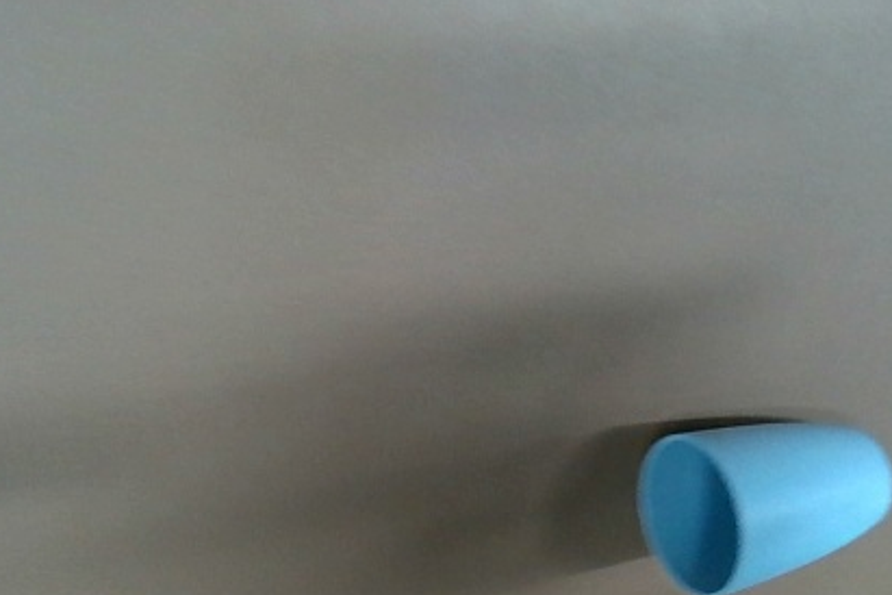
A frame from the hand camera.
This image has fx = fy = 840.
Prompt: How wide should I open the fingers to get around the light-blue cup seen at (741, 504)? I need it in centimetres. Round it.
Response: 7 centimetres.

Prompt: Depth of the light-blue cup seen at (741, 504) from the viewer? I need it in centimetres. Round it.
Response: 36 centimetres.

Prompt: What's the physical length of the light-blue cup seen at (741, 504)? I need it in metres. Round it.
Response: 0.13 metres.

